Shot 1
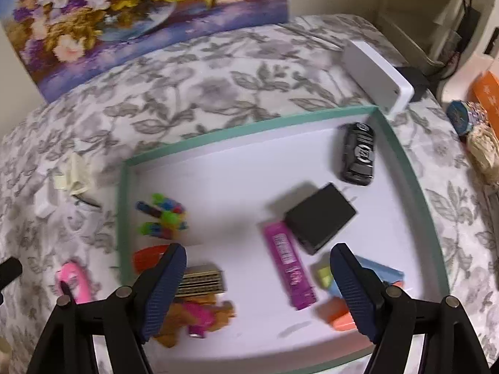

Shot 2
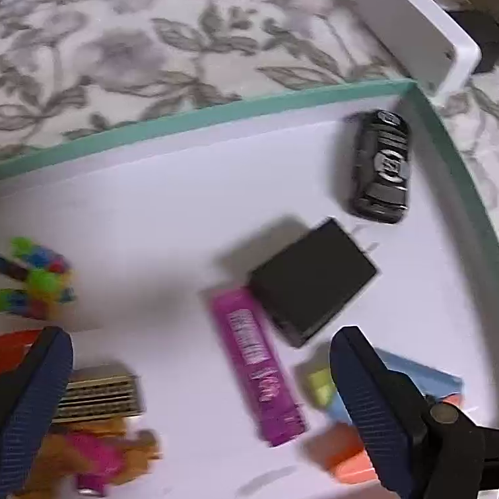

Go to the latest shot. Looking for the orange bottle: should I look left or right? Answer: Left
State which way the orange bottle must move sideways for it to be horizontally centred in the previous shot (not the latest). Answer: Right
